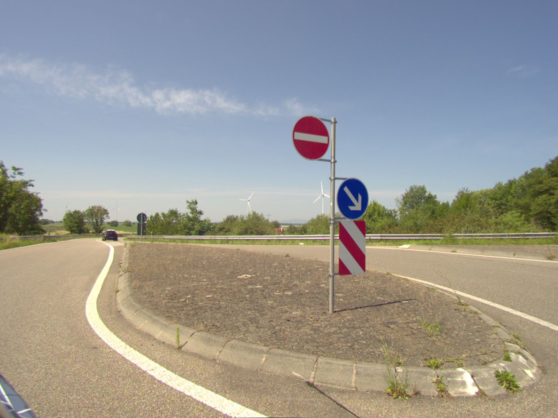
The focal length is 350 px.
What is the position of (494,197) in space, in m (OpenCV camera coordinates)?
(44.52, -2.34, 72.79)

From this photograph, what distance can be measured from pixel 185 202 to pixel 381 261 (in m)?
36.9

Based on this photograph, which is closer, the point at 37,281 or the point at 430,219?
the point at 37,281

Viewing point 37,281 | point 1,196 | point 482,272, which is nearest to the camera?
point 37,281

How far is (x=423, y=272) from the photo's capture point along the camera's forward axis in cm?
892

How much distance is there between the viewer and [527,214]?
3308cm

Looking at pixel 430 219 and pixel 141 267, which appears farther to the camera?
pixel 430 219

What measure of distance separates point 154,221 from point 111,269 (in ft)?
162

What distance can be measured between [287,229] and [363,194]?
5459 cm

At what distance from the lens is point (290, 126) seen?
175 inches

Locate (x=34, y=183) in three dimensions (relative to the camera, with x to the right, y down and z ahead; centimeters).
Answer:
(-2584, -267, 3617)

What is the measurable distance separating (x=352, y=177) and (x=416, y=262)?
22.5 ft

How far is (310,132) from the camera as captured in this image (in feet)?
15.2

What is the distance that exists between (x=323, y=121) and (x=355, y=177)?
0.91 m

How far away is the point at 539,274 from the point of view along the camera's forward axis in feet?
28.0

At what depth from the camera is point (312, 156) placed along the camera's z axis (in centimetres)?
464

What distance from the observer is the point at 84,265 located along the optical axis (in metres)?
11.3

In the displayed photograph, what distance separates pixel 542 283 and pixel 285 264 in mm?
5585

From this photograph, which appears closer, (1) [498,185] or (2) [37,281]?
(2) [37,281]

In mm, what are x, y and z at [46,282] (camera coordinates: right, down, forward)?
(-5443, 1669, 8038)

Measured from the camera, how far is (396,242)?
2303 centimetres

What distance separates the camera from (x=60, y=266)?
11.2 meters

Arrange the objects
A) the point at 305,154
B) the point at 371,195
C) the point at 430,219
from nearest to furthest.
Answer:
the point at 305,154
the point at 371,195
the point at 430,219
